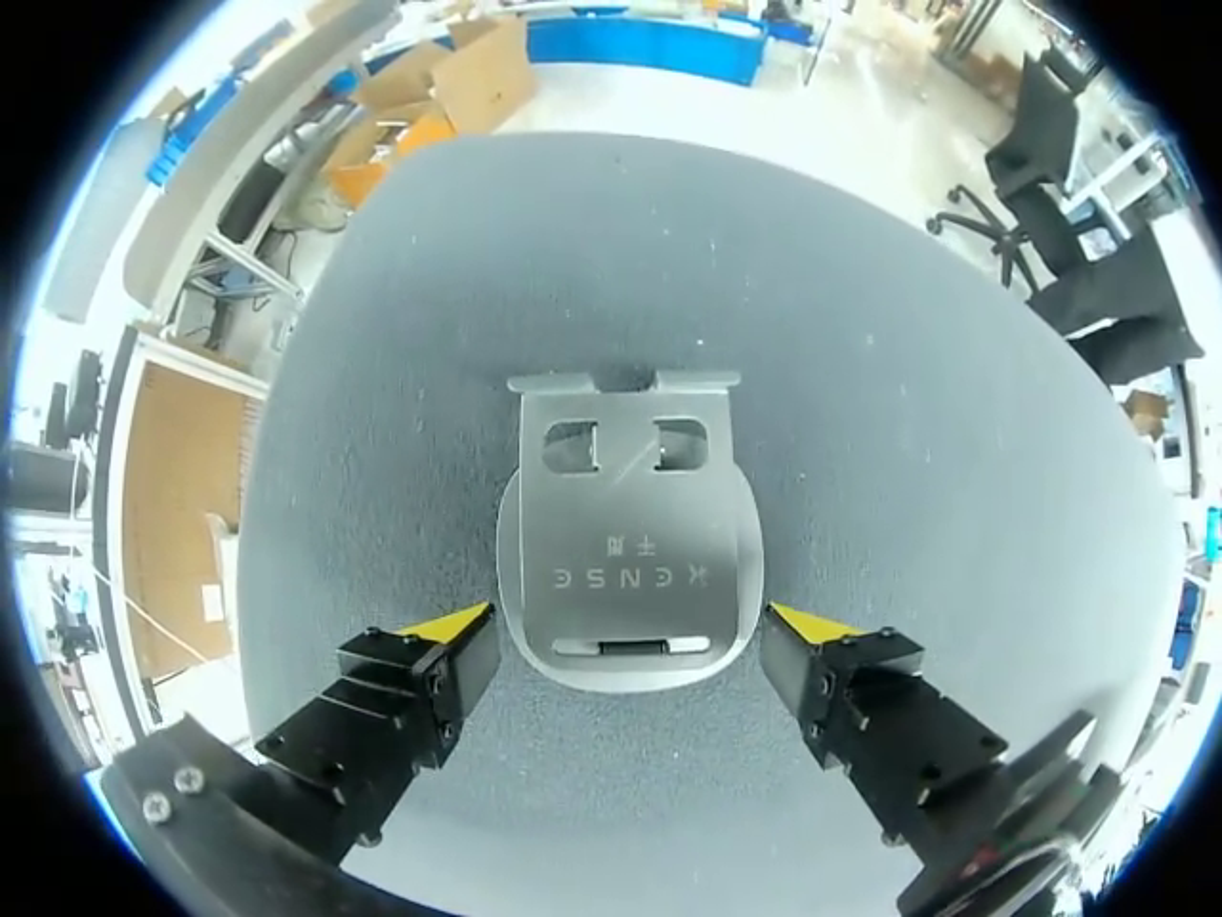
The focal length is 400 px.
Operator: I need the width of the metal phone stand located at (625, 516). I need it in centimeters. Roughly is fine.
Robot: 9 cm
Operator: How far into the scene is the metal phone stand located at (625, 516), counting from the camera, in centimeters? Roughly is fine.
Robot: 11 cm
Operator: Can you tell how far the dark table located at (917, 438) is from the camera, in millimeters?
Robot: 129 mm
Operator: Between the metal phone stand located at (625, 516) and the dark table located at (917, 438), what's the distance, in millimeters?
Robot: 120 mm
